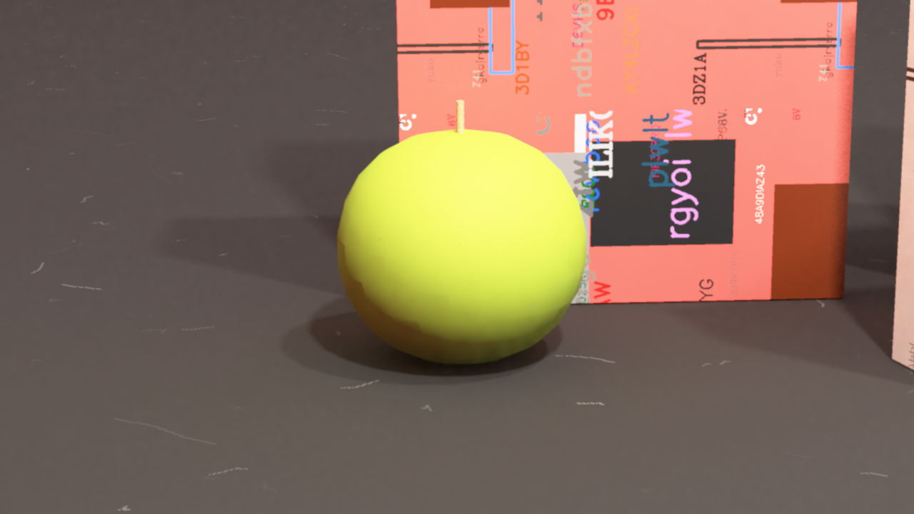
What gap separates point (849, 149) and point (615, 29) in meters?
0.094

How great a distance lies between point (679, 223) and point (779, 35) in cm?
7.5

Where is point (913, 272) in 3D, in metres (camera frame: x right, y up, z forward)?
(0.143, -0.005, 0.560)

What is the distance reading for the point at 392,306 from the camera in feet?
1.805

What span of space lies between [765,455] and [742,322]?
0.131 meters

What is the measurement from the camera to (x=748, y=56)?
24.59 inches

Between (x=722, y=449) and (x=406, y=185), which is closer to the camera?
(x=722, y=449)

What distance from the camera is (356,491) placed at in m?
0.472

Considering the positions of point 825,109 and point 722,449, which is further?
point 825,109

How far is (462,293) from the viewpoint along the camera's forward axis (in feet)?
1.775

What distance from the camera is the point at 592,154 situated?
0.631 metres

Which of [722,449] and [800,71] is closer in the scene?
[722,449]

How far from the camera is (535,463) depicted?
49.1cm

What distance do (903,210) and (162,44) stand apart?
0.892 metres

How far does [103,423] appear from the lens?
20.73 inches

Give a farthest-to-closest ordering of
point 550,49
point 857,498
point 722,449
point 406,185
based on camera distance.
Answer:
point 550,49, point 406,185, point 722,449, point 857,498

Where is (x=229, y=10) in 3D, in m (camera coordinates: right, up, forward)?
(-0.202, 0.219, 1.587)

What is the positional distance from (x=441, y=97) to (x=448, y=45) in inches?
0.72

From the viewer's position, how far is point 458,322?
54.6 centimetres

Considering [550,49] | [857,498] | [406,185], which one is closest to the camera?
[857,498]

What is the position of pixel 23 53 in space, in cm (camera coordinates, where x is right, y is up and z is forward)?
(-32.1, 15.1, 132.4)

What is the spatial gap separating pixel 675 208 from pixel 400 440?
17.3cm

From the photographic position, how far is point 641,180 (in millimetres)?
634
